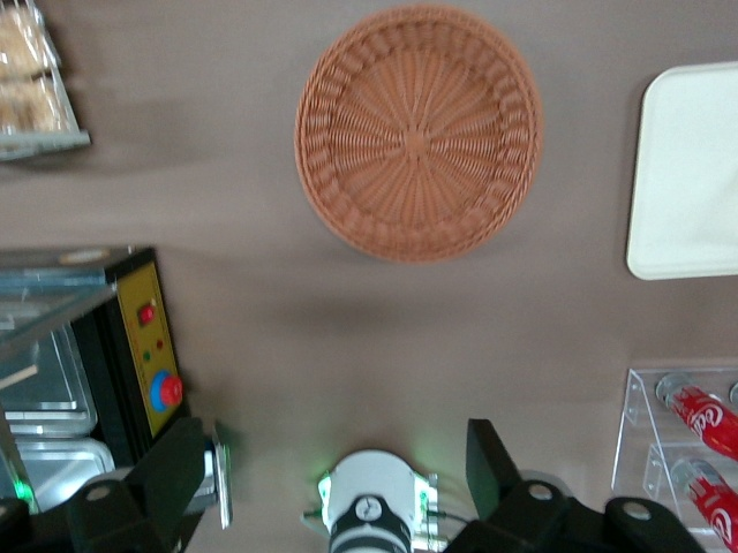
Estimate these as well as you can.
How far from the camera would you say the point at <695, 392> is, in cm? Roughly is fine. 64 cm.
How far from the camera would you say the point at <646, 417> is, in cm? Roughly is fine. 70 cm.
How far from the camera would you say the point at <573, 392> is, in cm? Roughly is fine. 69 cm.
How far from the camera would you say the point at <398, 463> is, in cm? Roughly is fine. 71 cm.
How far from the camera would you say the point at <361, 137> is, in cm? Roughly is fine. 57 cm.
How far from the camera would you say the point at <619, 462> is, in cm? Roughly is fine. 73 cm.
